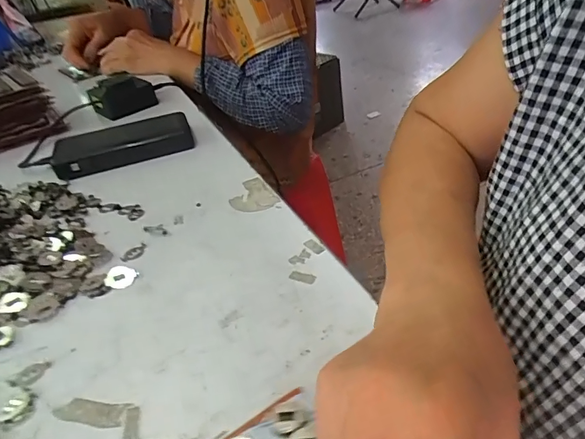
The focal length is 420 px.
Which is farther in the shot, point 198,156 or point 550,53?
point 198,156

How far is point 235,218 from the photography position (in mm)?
379

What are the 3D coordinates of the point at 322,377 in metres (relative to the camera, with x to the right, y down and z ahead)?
(0.013, 0.069, 0.179)

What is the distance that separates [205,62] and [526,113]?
0.615 meters

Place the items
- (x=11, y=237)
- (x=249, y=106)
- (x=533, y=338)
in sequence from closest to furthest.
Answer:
1. (x=533, y=338)
2. (x=11, y=237)
3. (x=249, y=106)

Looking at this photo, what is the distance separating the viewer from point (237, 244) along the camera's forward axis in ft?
1.144

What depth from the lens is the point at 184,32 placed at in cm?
76.7

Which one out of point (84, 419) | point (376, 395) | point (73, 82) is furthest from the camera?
point (73, 82)

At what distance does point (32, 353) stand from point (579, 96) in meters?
0.360

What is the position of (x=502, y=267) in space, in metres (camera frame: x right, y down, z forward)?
(0.123, 0.028, 0.237)

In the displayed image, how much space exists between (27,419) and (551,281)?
292 millimetres

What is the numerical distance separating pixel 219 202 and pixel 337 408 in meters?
0.274

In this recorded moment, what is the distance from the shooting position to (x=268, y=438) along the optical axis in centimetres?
20.8

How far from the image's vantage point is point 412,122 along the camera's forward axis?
12.74 inches

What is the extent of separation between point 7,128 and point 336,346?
0.513 metres

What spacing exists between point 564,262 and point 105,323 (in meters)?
0.286

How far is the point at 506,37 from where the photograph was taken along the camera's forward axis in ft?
0.820

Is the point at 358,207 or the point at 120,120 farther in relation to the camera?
the point at 358,207

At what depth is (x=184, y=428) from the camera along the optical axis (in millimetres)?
225

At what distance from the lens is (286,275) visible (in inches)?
12.26

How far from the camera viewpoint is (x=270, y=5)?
0.627 meters

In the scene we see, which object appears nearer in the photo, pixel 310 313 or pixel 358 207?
pixel 310 313

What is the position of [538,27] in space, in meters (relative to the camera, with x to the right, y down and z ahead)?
(0.136, -0.106, 0.229)
